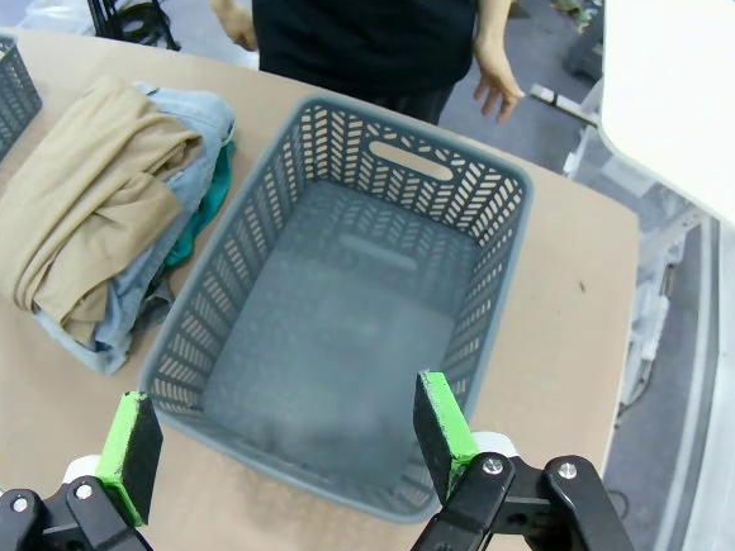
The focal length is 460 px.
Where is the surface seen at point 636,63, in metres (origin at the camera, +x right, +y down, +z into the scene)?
(0.490, -0.389, 0.678)

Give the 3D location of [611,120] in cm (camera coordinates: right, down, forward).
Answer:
(37.1, -23.7, 60.6)

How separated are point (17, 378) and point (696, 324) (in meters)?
1.98

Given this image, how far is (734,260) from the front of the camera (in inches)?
56.48

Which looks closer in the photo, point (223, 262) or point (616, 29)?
point (223, 262)

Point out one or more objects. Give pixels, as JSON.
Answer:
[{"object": "light blue denim bottoms", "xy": [181, 112]}]

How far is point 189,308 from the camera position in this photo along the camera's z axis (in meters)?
0.32

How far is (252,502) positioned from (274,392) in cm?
10.5

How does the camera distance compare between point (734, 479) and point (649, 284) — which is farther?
point (649, 284)

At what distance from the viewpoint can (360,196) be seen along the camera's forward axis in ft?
1.62

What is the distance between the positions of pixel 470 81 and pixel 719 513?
1.90 metres

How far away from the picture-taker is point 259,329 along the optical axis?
1.408 ft

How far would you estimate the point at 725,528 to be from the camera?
0.96 metres

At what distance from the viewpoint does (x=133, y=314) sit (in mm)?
379

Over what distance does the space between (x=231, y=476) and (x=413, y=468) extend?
0.16m

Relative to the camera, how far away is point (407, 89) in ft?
2.25

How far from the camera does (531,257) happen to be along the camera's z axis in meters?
0.49

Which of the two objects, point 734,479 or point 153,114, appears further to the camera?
point 734,479
